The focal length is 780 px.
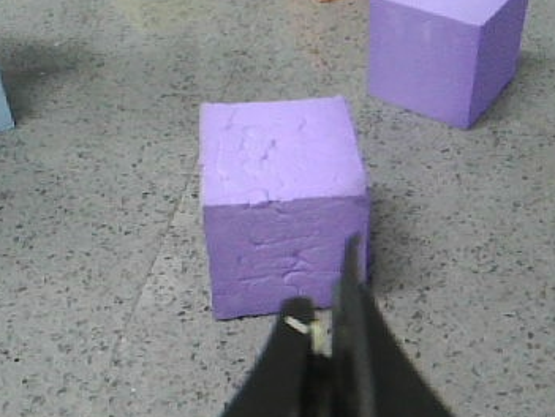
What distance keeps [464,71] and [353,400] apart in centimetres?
29.8

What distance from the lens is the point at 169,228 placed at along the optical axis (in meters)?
0.34

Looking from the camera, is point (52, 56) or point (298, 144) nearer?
point (298, 144)

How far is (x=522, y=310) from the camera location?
0.30 meters

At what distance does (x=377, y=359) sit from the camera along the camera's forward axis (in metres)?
0.09

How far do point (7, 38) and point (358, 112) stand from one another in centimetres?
22.0

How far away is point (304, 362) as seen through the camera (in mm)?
94

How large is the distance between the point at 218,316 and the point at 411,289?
0.08m

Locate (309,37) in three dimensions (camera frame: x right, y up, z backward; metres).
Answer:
(0.019, 0.102, -0.455)

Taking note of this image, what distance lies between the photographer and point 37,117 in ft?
1.33

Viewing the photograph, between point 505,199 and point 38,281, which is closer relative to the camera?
point 38,281

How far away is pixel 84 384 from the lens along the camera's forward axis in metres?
0.29

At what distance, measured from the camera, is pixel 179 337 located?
0.982ft

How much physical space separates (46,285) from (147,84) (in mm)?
144

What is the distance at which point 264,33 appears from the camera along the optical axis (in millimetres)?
460

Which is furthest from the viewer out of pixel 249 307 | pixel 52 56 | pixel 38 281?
pixel 52 56

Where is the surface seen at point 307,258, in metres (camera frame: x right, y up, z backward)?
(0.011, -0.018, -0.285)

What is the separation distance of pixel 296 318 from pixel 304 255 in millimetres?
179

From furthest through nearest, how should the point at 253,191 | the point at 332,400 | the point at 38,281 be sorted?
the point at 38,281 → the point at 253,191 → the point at 332,400

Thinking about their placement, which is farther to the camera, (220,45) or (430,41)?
(220,45)

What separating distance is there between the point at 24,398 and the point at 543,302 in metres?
0.19

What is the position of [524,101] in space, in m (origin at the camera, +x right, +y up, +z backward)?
(0.129, 0.056, -0.399)

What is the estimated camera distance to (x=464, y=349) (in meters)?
0.29
